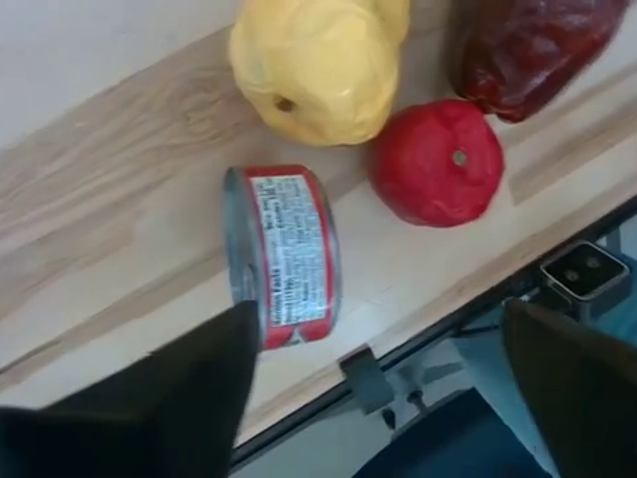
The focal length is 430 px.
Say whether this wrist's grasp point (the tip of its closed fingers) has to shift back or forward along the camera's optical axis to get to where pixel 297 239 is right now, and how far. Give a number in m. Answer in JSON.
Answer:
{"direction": "forward", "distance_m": 0.057}

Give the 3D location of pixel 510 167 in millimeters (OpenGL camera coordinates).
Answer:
(127, 47, -276)

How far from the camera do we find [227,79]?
204 mm

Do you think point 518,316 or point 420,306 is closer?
point 518,316

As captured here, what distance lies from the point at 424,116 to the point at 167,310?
6.72 inches

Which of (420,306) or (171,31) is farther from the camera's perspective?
(420,306)

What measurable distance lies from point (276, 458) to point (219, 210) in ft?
0.670

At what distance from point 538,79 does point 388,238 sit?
0.123m

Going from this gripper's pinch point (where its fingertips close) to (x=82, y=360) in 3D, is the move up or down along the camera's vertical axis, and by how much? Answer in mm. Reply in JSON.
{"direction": "down", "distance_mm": 46}

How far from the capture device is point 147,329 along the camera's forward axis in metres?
0.246

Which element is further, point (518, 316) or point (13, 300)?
point (13, 300)

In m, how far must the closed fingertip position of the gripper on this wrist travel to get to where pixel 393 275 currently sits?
0.178

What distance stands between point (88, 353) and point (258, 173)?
14.9 centimetres

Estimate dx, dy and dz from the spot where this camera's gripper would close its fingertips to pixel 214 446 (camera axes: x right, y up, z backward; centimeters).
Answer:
(-3.7, -1.8, 2.9)

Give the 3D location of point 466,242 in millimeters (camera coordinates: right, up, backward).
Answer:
(102, -2, -291)

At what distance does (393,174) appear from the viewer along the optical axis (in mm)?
199

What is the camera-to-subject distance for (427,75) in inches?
9.12

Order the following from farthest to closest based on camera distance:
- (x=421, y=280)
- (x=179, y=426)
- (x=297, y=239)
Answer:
(x=421, y=280) → (x=297, y=239) → (x=179, y=426)

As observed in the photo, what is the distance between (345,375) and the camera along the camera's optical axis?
0.303 metres

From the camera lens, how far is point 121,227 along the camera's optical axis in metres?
0.218

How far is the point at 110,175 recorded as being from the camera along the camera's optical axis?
0.207 m

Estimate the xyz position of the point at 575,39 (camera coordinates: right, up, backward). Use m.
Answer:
(0.108, 0.084, -0.172)

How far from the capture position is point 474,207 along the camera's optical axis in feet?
0.659

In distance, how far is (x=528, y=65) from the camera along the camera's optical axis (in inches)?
7.19

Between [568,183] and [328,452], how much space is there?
274 millimetres

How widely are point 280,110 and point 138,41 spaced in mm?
69

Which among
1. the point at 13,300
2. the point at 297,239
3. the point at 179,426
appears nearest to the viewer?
the point at 179,426
